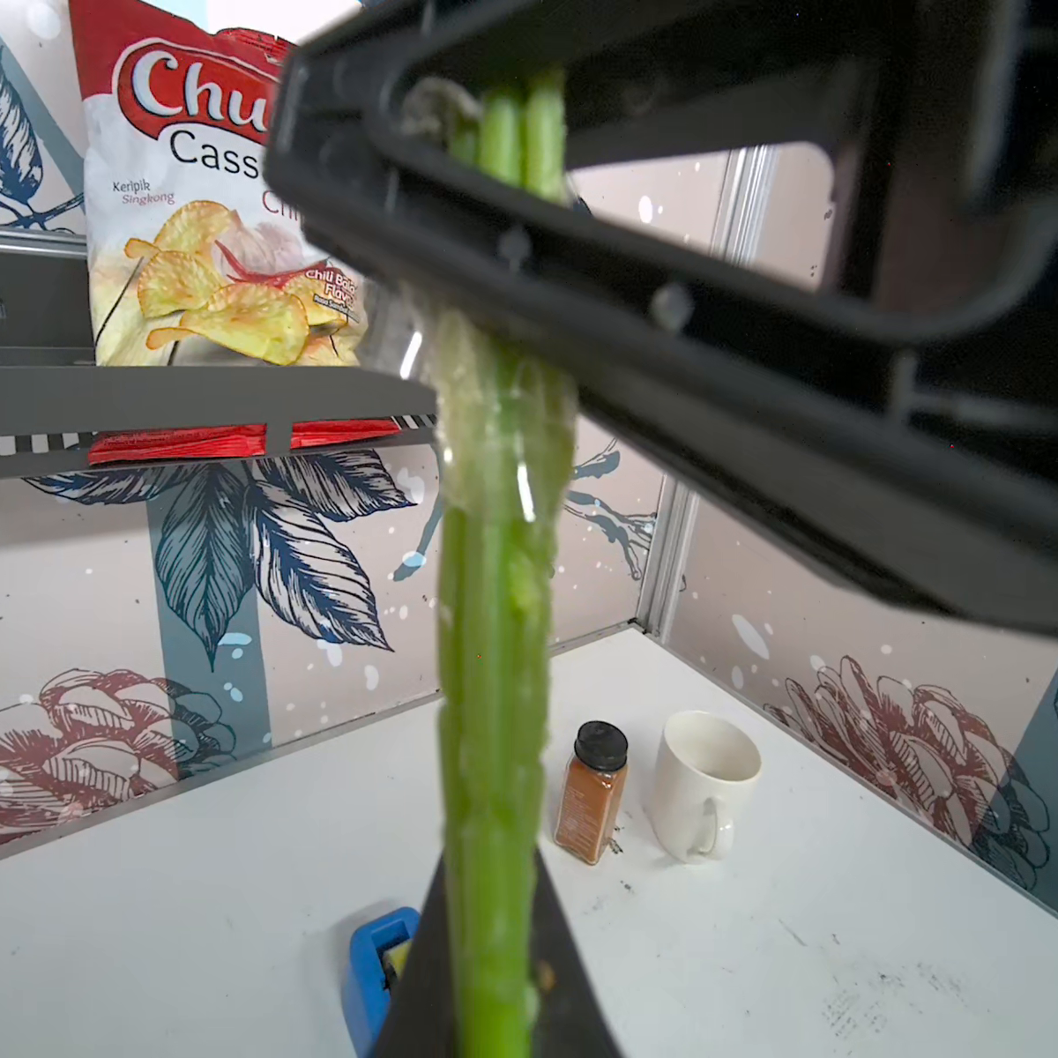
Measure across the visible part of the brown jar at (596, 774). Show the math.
Real size ≈ 11.4 cm
Edge pixels: (577, 856), (609, 724)
Size in the image = sqrt((609 - 577)^2 + (856 - 724)^2) = 136 px
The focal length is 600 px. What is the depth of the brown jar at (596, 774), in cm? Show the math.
Distance from the camera = focal length * real size / size in the image = 600 * 11.4 / 136 = 50.3 cm
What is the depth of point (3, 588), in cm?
45.0
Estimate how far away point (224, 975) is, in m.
0.404
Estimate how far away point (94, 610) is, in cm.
49.1
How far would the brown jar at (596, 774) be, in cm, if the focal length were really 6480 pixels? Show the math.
Distance from the camera = focal length * real size / size in the image = 6480 * 11.4 / 136 = 543.2 cm
